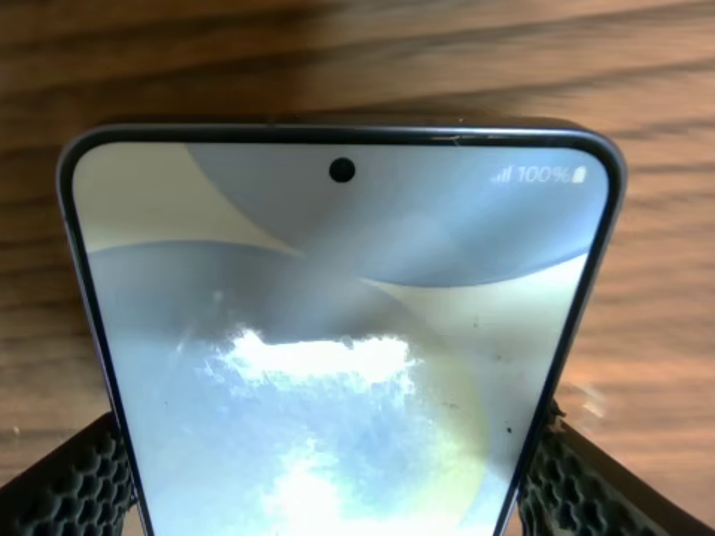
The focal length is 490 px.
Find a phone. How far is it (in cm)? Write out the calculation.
Pixel: (338, 268)
Endpoints: (91, 329), (575, 329)
Apparent span = 575 - 91 = 484 px
Actual span ~ 7.3 cm
Depth = focal length * actual span / apparent span = 490 * 7.3 / 484 = 7.4 cm
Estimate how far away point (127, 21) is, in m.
0.068
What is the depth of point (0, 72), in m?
0.069
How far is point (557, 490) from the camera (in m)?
0.075
